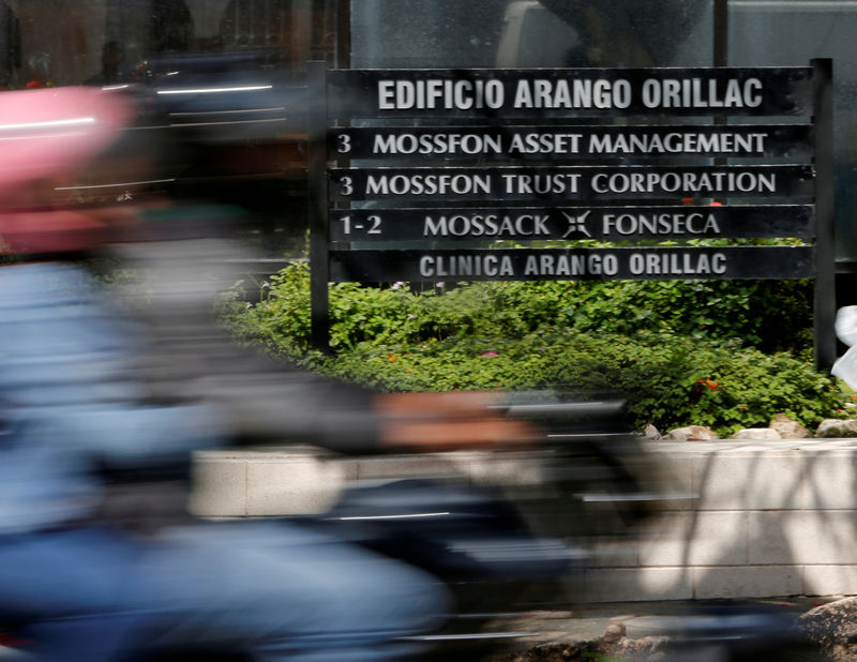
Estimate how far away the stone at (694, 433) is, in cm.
1119.5
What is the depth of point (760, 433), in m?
11.156
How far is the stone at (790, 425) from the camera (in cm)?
1143.7
